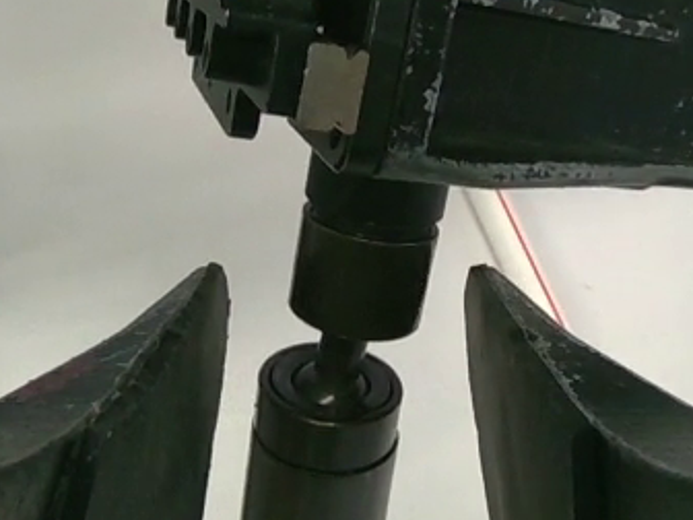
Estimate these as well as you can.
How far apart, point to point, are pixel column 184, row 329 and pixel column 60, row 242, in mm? Straight line: 393 millimeters.
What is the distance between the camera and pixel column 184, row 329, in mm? Roughly 110 millimeters from the viewpoint.
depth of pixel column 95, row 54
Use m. Around 0.522 meters.
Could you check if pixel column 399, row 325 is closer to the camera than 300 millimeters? yep
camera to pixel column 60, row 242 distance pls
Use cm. I'd estimate 47.5 centimeters.
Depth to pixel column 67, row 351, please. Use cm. Its depth is about 45.5 centimeters.
